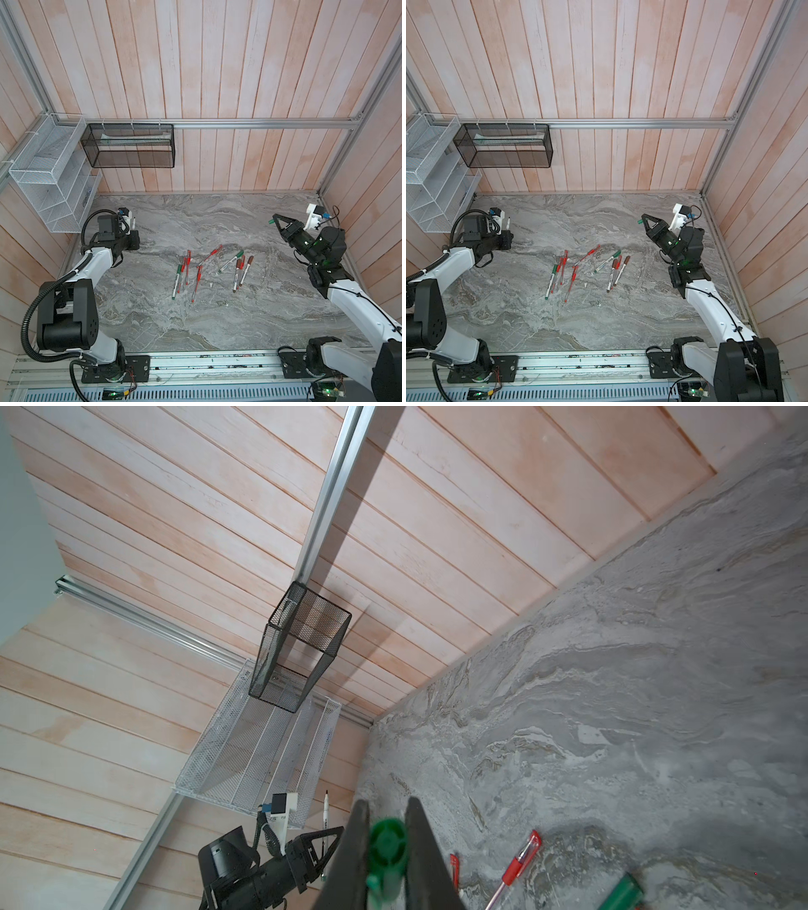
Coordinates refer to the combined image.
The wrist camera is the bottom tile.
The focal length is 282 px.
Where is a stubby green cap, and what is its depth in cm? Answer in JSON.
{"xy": [387, 846], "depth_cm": 7.1}
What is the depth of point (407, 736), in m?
0.72
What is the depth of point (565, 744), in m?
0.34
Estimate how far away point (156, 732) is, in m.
0.74
